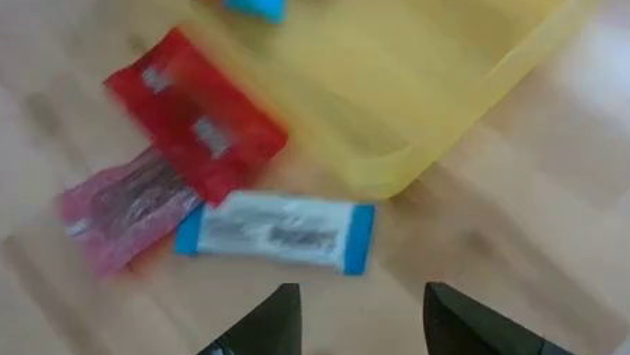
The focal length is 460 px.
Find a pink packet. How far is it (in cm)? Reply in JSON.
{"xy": [123, 210], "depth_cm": 22.4}
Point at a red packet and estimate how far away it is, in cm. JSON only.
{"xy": [218, 140], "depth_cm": 22.3}
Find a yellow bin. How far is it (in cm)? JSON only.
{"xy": [394, 55], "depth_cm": 24.6}
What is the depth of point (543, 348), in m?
0.074
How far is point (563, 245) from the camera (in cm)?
20.8
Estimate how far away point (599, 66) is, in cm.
23.3
